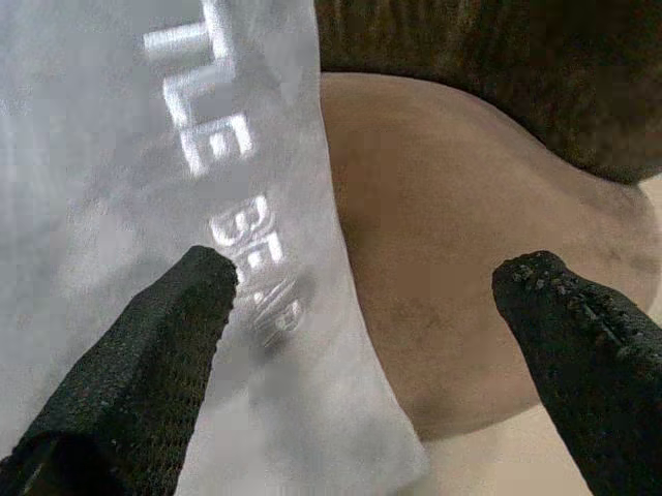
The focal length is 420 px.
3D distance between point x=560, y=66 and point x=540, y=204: 7.6in.
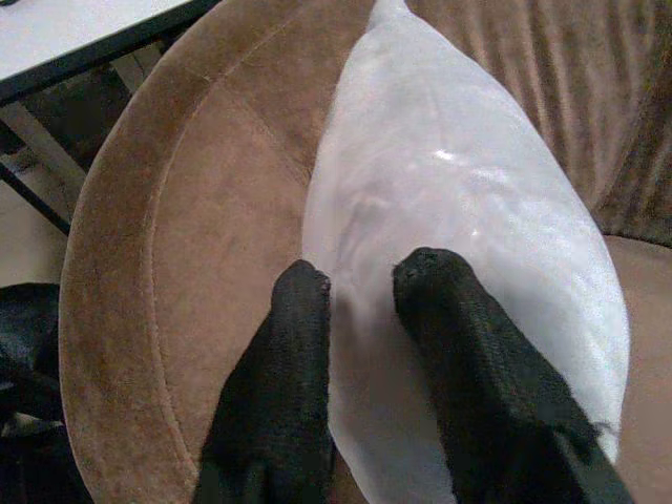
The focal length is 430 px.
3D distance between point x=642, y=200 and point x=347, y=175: 21.4in.
